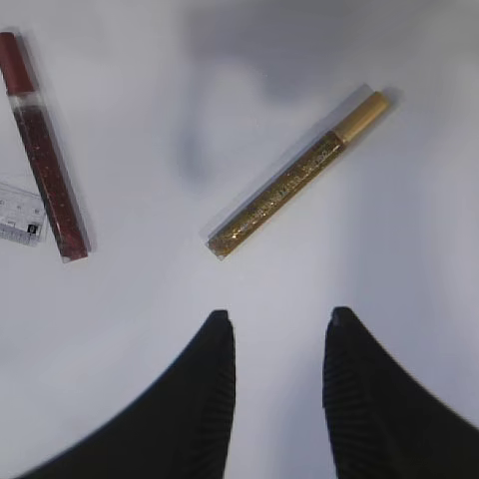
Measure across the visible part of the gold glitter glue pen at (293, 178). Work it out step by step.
Real size: about 13.1 cm
Opposite edges: (212, 251), (385, 97)
Size in pixels = sqrt((385 - 212)^2 + (251 - 97)^2) = 232 px
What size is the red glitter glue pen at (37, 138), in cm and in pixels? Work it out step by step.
Real size: about 13.0 cm
Opposite edges: (4, 32), (76, 259)
Size in pixels = sqrt((76 - 4)^2 + (259 - 32)^2) = 238 px
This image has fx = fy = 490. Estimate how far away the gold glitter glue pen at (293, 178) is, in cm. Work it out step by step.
Distance = focal length * real size / size in pixels = 490 * 13.1 / 232 = 27.7 cm
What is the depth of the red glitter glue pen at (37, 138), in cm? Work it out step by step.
Distance = focal length * real size / size in pixels = 490 * 13.0 / 238 = 26.8 cm
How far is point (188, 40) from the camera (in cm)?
27.3
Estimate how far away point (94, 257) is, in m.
0.301
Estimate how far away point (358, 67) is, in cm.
27.3
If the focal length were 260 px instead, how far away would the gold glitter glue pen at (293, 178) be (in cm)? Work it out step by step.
Distance = focal length * real size / size in pixels = 260 * 13.1 / 232 = 14.7 cm
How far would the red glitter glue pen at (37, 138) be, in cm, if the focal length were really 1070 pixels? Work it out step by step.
Distance = focal length * real size / size in pixels = 1070 * 13.0 / 238 = 58.4 cm
